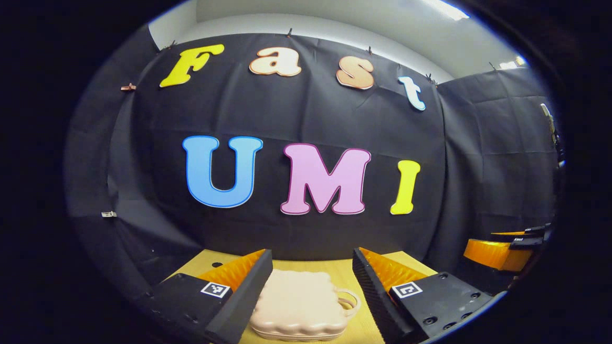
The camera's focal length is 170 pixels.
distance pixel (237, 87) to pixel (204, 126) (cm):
26.2
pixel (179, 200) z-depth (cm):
63.6
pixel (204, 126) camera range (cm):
65.3
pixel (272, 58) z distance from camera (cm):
67.8
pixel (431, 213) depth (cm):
77.8
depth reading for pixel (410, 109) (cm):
80.5
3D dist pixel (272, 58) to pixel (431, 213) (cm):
134.2
